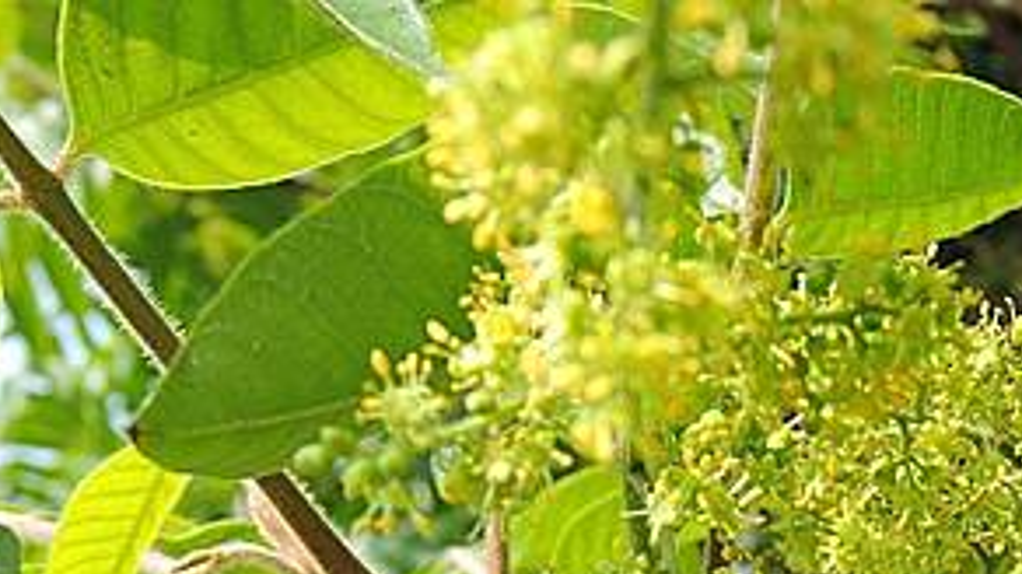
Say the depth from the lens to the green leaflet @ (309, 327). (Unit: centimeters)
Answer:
About 36.7 cm from the camera.
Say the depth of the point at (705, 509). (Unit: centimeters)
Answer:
About 34.6 cm from the camera.
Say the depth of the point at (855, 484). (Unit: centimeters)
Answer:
About 37.1 cm from the camera.
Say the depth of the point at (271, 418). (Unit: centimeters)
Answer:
About 36.5 cm from the camera.
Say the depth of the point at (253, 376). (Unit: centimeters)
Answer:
About 36.2 cm from the camera.
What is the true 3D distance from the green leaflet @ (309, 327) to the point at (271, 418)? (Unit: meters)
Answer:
I get 0.011 m.
